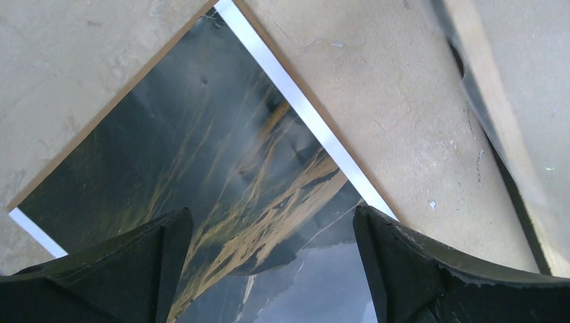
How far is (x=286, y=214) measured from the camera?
257 mm

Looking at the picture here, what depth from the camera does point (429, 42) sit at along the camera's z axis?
20.5 cm

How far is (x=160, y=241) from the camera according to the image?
11.2cm

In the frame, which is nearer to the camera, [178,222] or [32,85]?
[178,222]

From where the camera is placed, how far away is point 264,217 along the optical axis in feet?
0.853

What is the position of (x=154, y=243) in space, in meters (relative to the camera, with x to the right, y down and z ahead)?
(-0.050, 0.029, 0.106)

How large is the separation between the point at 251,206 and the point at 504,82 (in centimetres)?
22.0

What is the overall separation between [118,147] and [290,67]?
167 millimetres

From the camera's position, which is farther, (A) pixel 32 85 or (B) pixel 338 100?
(A) pixel 32 85

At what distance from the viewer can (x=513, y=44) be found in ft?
0.659

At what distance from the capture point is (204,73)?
0.227 m

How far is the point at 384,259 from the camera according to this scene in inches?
4.39

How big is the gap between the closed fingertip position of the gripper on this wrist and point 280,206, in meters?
0.107

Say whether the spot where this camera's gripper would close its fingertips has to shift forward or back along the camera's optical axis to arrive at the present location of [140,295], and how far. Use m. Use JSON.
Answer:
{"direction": "back", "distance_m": 0.051}

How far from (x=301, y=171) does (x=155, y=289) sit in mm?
154

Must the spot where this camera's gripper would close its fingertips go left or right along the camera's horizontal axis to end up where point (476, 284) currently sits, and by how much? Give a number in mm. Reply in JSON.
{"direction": "right", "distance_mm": 46}

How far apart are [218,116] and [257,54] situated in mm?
59

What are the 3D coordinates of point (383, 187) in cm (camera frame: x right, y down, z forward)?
(7.9, 1.9, 24.1)

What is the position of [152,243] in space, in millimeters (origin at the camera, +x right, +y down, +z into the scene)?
(-50, 29, 105)

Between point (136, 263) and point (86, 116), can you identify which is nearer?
point (136, 263)

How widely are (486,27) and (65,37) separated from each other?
32.1 cm

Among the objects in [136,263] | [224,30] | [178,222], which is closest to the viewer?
[136,263]

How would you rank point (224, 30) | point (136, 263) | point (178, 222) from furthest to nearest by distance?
point (224, 30) → point (178, 222) → point (136, 263)

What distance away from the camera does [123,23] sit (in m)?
0.224

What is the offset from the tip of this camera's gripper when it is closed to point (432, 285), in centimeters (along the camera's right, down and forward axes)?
(4.6, 0.7, -7.3)

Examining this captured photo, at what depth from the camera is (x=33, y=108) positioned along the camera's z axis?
0.831ft

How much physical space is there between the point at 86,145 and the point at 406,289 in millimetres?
281
